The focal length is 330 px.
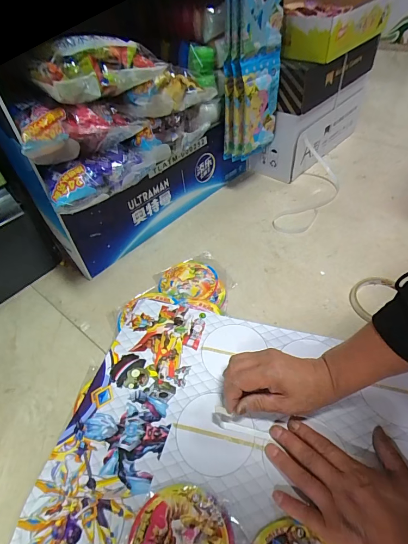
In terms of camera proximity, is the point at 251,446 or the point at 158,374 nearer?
the point at 251,446

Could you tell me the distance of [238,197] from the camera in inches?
27.90

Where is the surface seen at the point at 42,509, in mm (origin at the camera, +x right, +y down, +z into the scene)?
(-163, 239, 328)

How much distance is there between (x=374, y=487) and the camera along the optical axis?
0.304 meters

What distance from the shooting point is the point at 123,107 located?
455 millimetres

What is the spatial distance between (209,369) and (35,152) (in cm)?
33.9

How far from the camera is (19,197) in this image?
1.621 ft

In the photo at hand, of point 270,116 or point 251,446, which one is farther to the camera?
point 270,116

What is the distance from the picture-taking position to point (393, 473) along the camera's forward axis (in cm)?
31.9

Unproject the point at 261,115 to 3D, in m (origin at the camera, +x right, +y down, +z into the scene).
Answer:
(0.109, -0.295, 0.615)

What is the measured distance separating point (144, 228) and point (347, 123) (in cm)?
58.7

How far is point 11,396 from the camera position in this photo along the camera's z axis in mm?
433

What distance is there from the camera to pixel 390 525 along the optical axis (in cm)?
28.1

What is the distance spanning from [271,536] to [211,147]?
2.007ft

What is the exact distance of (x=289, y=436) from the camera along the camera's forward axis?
356mm

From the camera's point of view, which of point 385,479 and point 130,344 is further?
point 130,344

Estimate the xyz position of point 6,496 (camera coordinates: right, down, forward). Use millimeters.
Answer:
(-213, 243, 352)

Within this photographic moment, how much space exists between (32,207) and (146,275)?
20.7cm

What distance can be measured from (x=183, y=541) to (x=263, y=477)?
0.096 meters

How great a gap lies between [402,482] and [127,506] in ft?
0.876

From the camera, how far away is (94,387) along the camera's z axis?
0.415 m

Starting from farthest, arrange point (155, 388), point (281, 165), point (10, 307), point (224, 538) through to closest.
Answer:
point (281, 165) → point (10, 307) → point (155, 388) → point (224, 538)

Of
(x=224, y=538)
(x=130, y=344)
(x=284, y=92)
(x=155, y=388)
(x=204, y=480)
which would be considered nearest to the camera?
(x=224, y=538)
